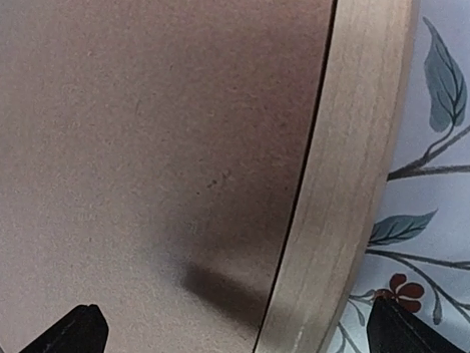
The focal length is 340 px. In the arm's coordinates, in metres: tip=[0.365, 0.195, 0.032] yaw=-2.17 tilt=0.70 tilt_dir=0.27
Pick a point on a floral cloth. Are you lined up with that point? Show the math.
Floral cloth: pixel (459, 248)
Spot straight below the gripper: (253, 311)
Offset right in the image ≈ 0.062 m
Offset up in the image ≈ 0.023 m
Image right, in the arm's axes = (cos(yaw), sin(yaw)) = (cos(-2.17), sin(-2.17)) = (-0.564, -0.826)
Image up, in the arm's axes = (-sin(yaw), cos(yaw)) = (0.826, -0.564)
Move = offset right * image right + offset up * image up = 0.062 * (-0.564, -0.826) + 0.023 * (0.826, -0.564) = (-0.016, -0.064) m
Target = tip + move = (0.365, 0.195) + (-0.016, -0.064) = (0.349, 0.131) m
Distance to move = sqrt((-0.016)^2 + (-0.064)^2) = 0.066 m
Lined up (within 0.02 m)? 0.066 >= 0.02, so no
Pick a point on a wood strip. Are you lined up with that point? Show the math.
Wood strip: pixel (376, 12)
Spot straight below the gripper: (253, 311)
Offset right in the image ≈ 0.042 m
Offset up in the image ≈ 0.084 m
Image right, in the arm's axes = (cos(yaw), sin(yaw)) = (cos(-2.17), sin(-2.17)) = (-0.564, -0.826)
Image up, in the arm's axes = (-sin(yaw), cos(yaw)) = (0.826, -0.564)
Move = offset right * image right + offset up * image up = 0.042 * (-0.564, -0.826) + 0.084 * (0.826, -0.564) = (0.046, -0.082) m
Target = tip + move = (0.365, 0.195) + (0.046, -0.082) = (0.411, 0.113) m
Distance to move = sqrt(0.046^2 + (-0.082)^2) = 0.094 m
Lined up (within 0.02 m)? 0.094 >= 0.02, so no
